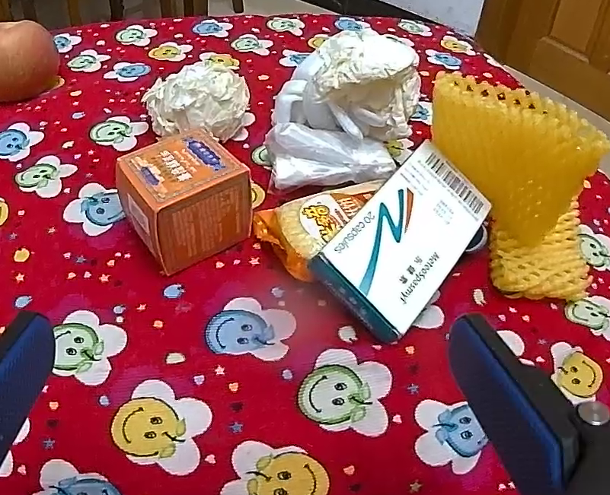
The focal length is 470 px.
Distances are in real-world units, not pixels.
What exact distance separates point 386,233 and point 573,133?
9.5 centimetres

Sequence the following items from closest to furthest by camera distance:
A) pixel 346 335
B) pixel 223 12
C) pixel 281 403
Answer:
pixel 281 403
pixel 346 335
pixel 223 12

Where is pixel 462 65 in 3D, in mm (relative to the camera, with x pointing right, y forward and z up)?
(158, 415, 172)

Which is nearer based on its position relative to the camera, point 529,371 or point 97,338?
point 529,371

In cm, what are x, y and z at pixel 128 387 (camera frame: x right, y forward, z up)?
(-6.9, 17.5, -5.9)

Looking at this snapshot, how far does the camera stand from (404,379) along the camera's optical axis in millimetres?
190

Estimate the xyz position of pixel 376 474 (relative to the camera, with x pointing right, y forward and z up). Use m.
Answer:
(0.029, 0.162, -0.087)

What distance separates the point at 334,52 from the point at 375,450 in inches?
7.58

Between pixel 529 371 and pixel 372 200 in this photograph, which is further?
pixel 372 200

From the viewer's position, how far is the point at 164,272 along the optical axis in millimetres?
214

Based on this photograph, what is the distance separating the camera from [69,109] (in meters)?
0.296

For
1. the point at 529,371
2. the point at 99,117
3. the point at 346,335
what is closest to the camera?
the point at 529,371

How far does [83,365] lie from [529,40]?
1.957m

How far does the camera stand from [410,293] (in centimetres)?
19.3

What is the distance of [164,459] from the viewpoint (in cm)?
15.8

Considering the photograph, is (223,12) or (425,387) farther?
(223,12)

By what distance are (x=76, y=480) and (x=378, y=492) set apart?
0.364 feet

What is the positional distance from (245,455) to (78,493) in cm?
6.4

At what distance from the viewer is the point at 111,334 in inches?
7.49

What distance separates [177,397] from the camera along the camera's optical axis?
0.176 meters

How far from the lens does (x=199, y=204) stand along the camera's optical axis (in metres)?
0.197

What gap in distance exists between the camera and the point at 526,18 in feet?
5.134

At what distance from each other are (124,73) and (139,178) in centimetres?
19.2
